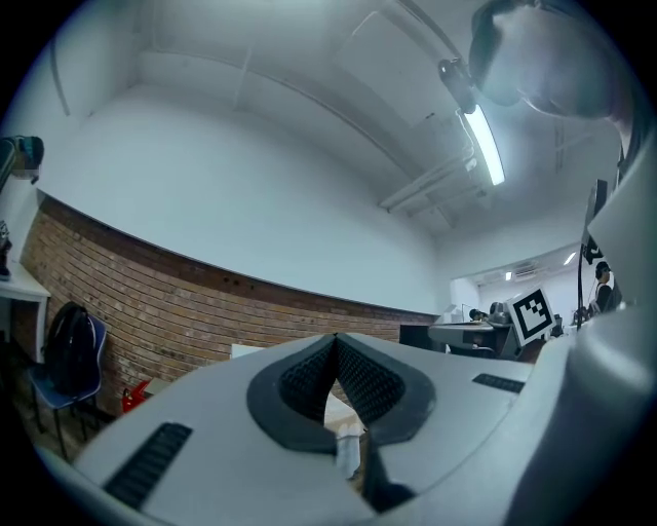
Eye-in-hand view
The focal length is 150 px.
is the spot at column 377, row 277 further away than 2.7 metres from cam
no

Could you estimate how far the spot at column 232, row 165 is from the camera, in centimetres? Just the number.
106.0

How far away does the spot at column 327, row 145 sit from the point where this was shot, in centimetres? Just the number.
168.3

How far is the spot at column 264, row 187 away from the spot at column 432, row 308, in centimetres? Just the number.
302.2

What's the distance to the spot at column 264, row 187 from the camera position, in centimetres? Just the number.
119.0

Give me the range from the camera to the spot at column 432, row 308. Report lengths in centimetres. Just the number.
237.8

